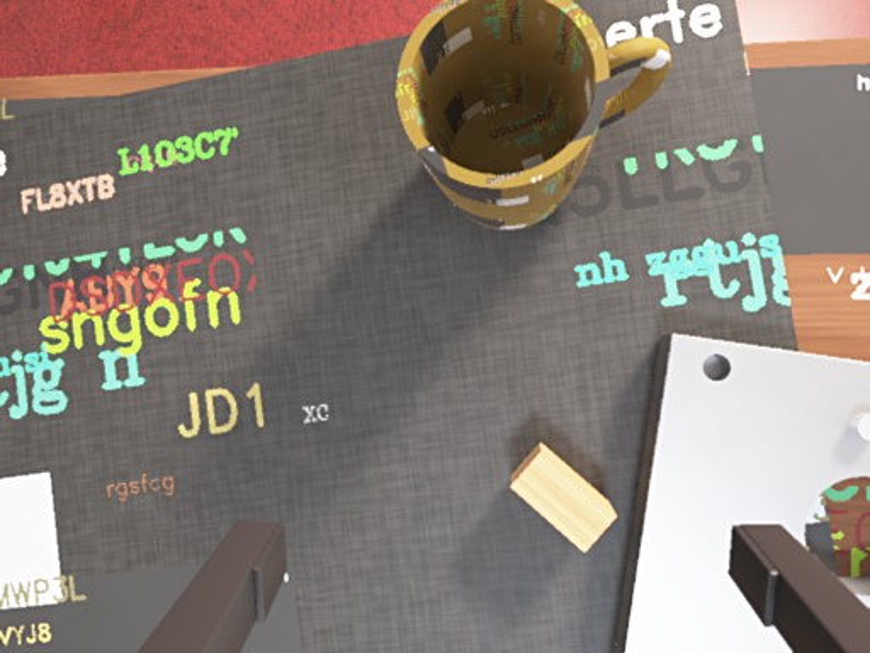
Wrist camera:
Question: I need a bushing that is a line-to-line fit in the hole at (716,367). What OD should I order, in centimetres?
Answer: 1

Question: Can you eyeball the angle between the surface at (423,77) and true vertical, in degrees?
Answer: 1

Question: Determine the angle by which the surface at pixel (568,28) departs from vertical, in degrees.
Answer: 1

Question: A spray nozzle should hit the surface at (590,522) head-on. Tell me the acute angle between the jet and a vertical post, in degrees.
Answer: 0

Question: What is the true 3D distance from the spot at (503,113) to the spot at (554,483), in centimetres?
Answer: 17

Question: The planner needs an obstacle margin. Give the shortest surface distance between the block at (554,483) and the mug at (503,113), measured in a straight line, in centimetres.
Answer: 10

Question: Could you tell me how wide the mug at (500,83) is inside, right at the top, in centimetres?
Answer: 6

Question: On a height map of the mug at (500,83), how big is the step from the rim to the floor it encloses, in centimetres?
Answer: 9

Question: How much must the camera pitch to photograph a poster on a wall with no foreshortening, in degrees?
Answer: 82

